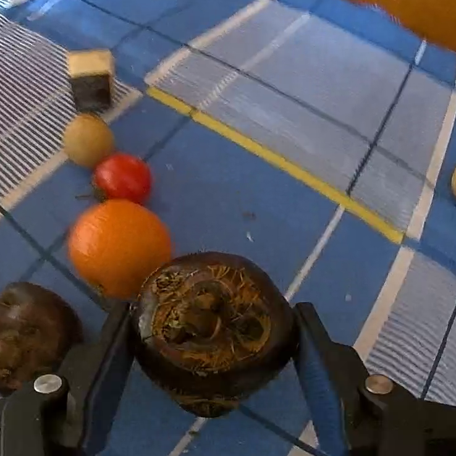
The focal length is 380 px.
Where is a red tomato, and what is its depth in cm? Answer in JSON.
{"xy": [122, 175], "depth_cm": 16.1}
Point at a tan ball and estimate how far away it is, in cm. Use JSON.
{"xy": [88, 141], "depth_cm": 17.1}
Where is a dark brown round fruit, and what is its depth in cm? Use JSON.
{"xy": [214, 325], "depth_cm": 10.1}
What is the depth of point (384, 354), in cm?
14.4
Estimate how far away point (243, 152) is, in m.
0.197
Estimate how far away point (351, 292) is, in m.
0.160
